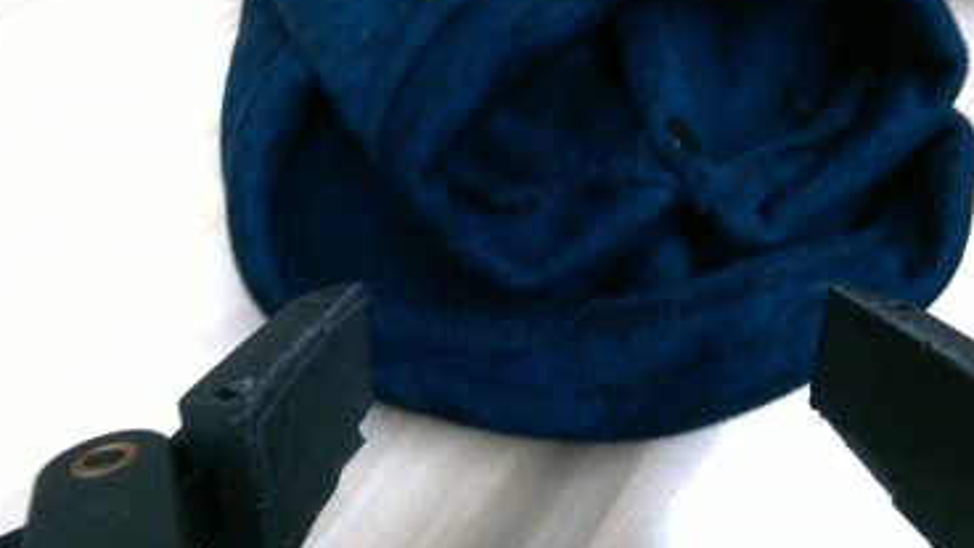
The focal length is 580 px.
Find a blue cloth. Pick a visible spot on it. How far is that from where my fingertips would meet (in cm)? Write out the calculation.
Where the fingertips would meet: pixel (594, 311), depth: about 11.2 cm
Blue cloth: pixel (594, 152), depth: about 15.5 cm
Forward = object depth - fingertip depth = 15.5 - 11.2 = 4.3 cm
Right of the fingertips: about 0.4 cm
Down from the fingertips: about -4.0 cm
Distance = sqrt(forward^2 + right^2 + down^2) = sqrt(4.3^2 + 0.4^2 + (-4.0)^2) = 5.9 cm
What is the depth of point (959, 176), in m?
0.15
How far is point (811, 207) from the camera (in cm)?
15.0
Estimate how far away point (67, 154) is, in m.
0.17
